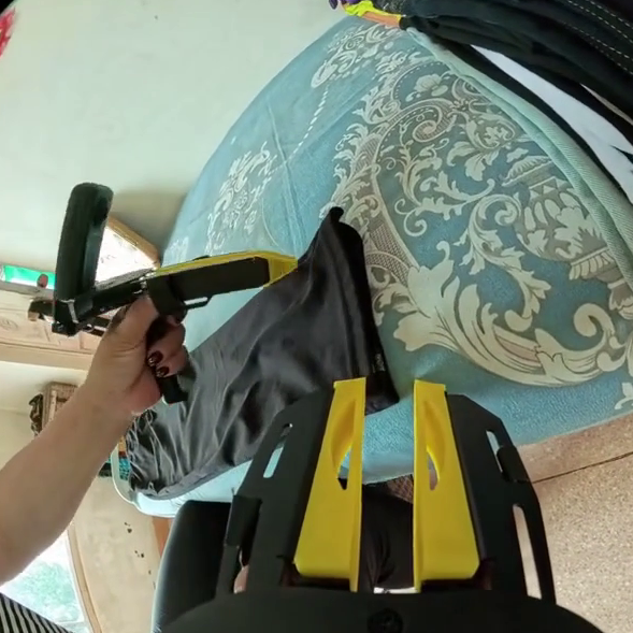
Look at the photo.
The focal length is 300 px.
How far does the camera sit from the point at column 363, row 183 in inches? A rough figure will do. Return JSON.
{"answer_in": 15}
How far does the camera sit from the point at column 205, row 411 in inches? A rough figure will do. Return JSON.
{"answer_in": 22}
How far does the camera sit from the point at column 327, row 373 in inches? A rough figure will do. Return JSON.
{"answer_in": 12}
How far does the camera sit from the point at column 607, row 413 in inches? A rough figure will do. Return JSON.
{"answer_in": 6}
